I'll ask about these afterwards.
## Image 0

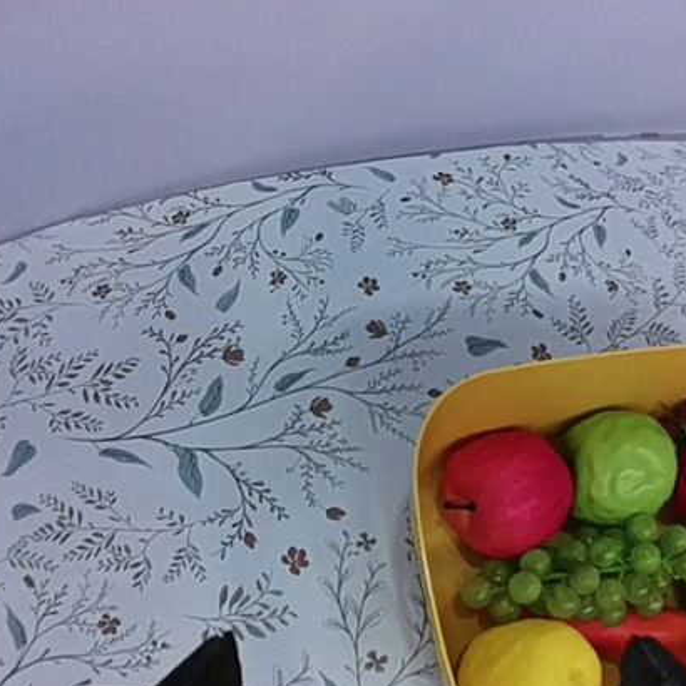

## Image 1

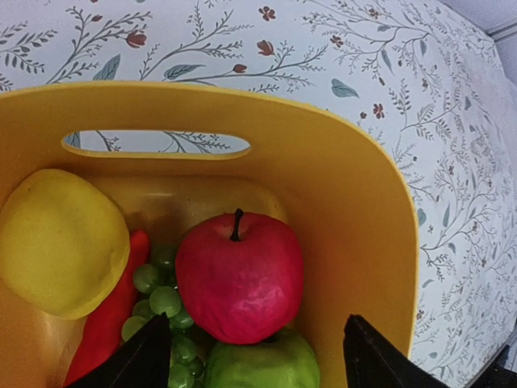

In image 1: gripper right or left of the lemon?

Right.

